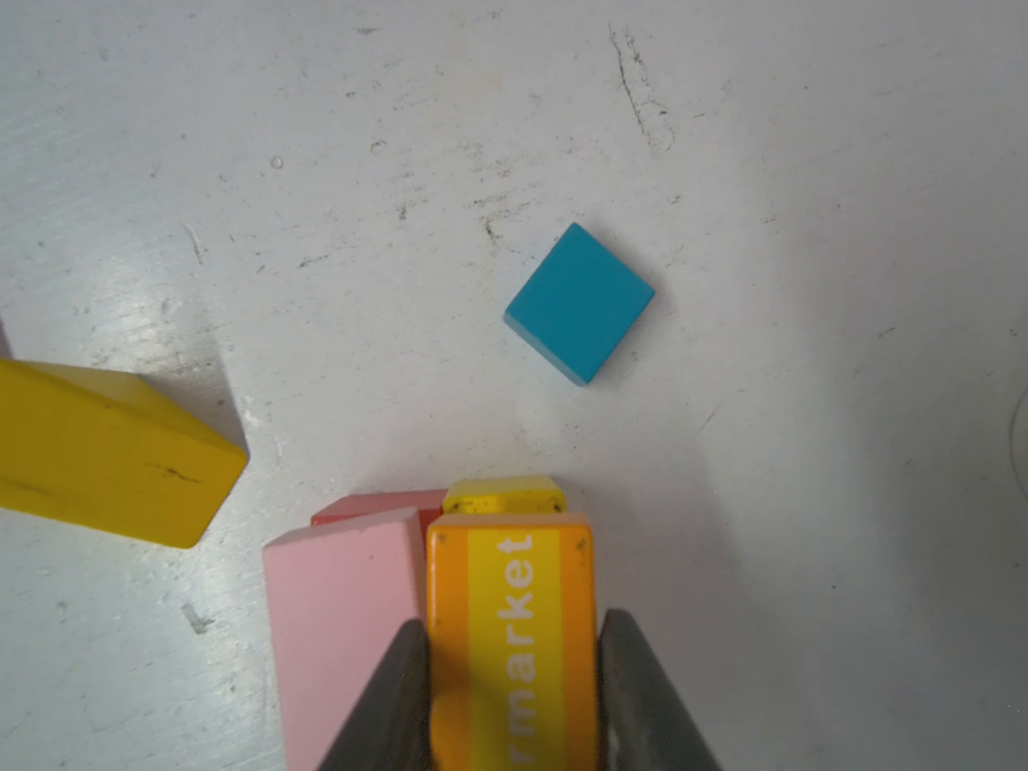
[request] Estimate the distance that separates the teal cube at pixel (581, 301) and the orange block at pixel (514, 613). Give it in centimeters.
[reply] approx. 7.9 centimeters
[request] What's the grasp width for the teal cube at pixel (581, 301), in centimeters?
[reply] approx. 2.8 centimeters
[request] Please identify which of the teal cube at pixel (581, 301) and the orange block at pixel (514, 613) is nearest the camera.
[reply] the orange block
